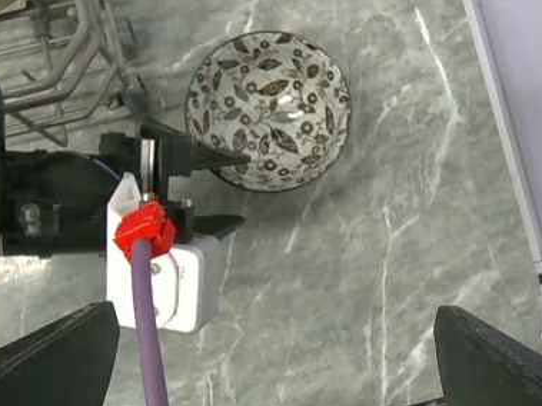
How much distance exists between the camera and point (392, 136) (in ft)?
1.501

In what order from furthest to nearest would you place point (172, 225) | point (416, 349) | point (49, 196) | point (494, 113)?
1. point (494, 113)
2. point (416, 349)
3. point (49, 196)
4. point (172, 225)

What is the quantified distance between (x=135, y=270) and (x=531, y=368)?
0.163 metres

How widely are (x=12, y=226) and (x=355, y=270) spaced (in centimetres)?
25.5

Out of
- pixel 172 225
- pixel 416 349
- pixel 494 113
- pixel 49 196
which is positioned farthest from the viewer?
pixel 494 113

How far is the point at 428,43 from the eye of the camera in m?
0.469

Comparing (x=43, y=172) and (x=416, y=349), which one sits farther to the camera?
(x=416, y=349)

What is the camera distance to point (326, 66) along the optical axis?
413 mm

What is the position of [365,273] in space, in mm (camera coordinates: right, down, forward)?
(75, 56, 441)

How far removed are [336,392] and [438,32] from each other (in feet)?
1.000

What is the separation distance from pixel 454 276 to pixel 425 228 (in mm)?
45

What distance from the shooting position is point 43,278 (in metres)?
0.445

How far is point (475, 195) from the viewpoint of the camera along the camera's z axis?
44.9cm

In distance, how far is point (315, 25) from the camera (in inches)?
18.62

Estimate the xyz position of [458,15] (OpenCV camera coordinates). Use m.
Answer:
(0.156, -0.156, 0.472)

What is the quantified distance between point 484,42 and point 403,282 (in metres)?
0.211

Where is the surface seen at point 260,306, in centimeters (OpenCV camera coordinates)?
(-0.8, 8.2, 43.9)

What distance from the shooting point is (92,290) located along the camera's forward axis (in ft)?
1.454

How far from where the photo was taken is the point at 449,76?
464 mm

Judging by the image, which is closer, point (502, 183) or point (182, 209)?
point (182, 209)

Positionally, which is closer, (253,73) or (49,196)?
(49,196)

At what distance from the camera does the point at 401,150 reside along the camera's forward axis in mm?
455

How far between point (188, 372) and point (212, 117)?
0.647ft
